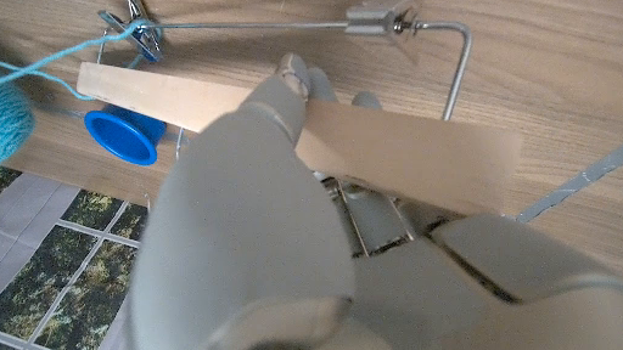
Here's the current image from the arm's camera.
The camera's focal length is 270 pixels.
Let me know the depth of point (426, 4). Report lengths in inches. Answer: about 7.4 inches
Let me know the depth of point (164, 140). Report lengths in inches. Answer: about 14.8 inches
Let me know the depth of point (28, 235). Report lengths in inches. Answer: about 21.1 inches
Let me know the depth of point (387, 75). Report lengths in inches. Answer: about 9.2 inches
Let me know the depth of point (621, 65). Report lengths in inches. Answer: about 7.5 inches
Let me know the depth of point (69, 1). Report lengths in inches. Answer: about 9.7 inches
